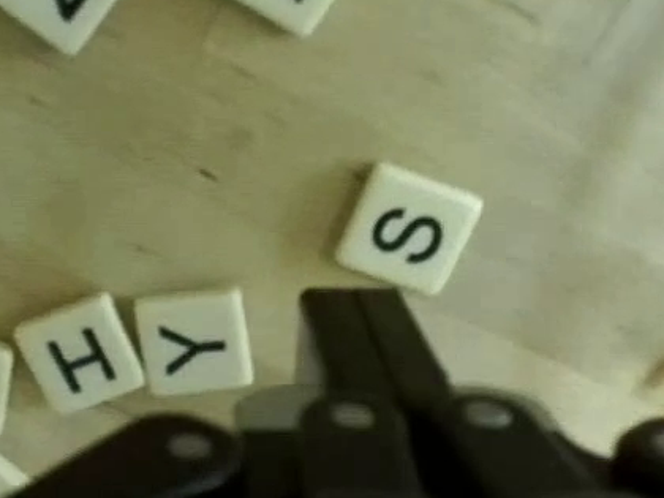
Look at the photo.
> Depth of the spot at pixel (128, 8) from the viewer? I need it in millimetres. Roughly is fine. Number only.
183
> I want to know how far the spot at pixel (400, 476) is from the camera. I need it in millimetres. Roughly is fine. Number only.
115
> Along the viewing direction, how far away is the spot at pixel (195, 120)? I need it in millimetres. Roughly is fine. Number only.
191
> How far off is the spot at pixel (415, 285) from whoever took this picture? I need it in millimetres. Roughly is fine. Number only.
206
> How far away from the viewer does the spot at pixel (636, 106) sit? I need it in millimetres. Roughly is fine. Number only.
197
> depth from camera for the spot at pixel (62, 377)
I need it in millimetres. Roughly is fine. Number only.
203
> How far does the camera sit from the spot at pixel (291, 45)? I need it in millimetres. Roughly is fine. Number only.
188
